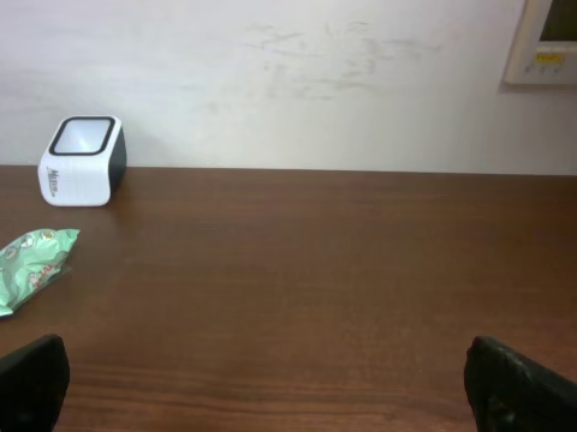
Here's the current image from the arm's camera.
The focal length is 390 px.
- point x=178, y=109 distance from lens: 58.3 cm
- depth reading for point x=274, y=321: 34.2 cm
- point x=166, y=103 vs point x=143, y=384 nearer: Point x=143, y=384
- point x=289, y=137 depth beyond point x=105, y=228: 15.8 cm
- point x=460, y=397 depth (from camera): 28.7 cm
